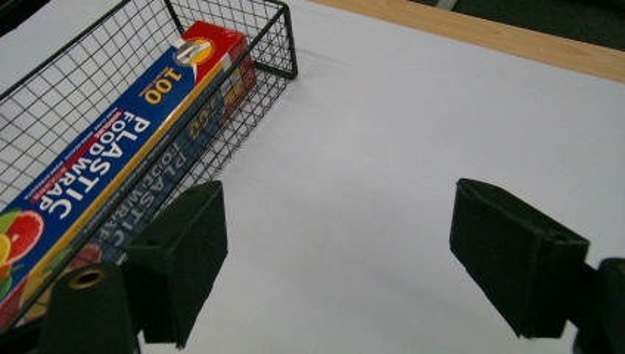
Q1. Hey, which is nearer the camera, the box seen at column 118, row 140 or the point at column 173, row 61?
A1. The box seen at column 118, row 140

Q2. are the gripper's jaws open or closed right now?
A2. open, with nothing between them

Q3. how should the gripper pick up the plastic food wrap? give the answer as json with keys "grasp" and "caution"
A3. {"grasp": "close the jaws across the narrow sides of the box near its middle and lift straight up", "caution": "squeeze gently so the cardboard doesn't crush, and avoid catching the wire basket"}

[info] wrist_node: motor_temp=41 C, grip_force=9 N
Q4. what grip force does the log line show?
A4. 9 N

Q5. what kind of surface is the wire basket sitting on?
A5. a plain white tabletop with a wood-look edge

